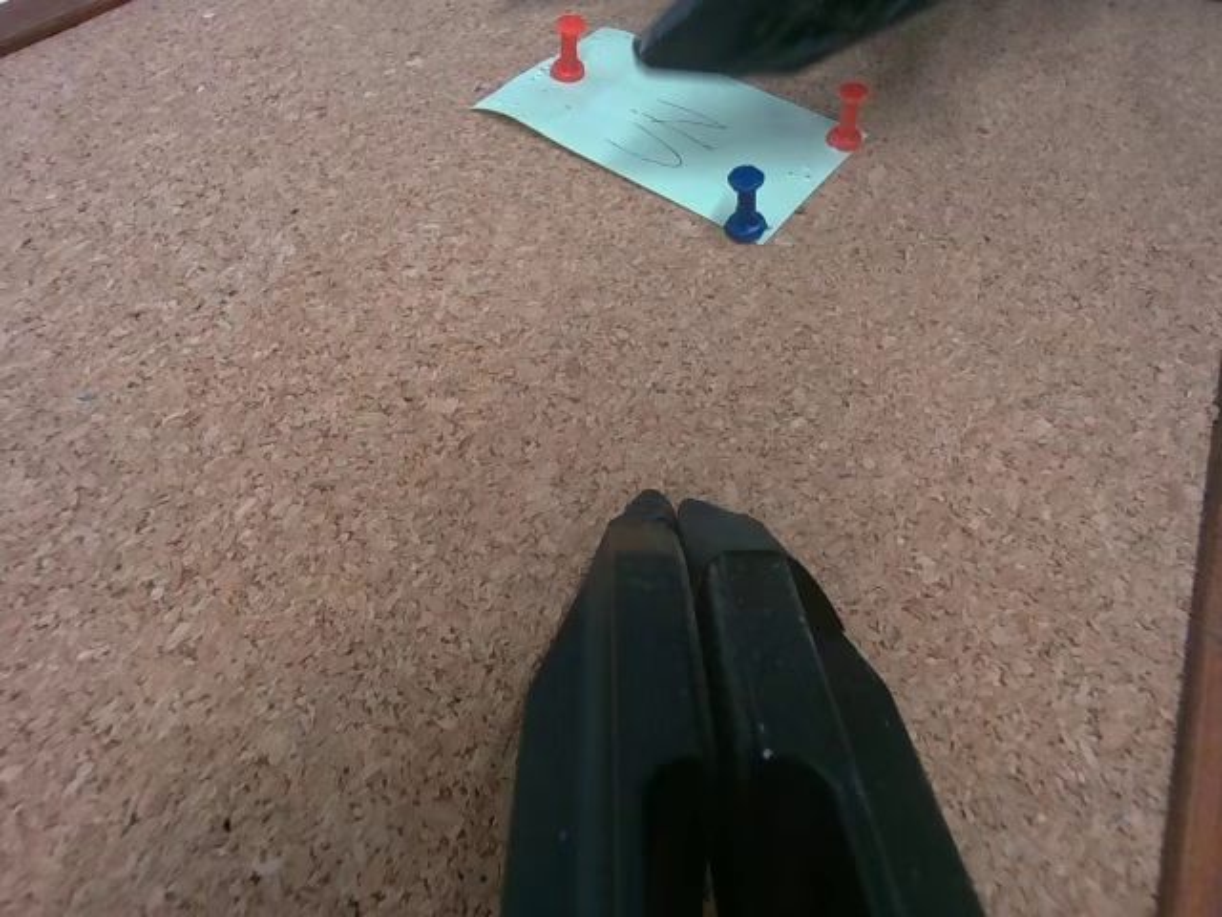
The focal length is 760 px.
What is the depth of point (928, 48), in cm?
20.1
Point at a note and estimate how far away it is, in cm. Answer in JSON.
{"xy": [673, 132], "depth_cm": 16.9}
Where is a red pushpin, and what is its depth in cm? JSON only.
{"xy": [846, 138], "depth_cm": 17.0}
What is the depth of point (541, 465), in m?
0.116
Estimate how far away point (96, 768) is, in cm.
8.8
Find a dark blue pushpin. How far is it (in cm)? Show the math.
Pixel: (745, 228)
Edge pixels: (745, 165), (745, 243)
Size in the image = 243 - 165 = 78 px
True size ~ 1.4 cm
Distance from the camera = focal length * true size / size in the image = 760 * 1.4 / 78 = 13.6 cm
